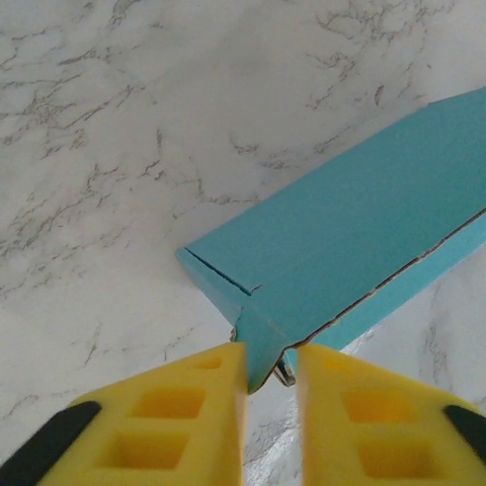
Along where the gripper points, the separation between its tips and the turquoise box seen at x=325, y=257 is 0.038 meters.
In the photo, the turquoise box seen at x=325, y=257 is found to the right of the gripper.
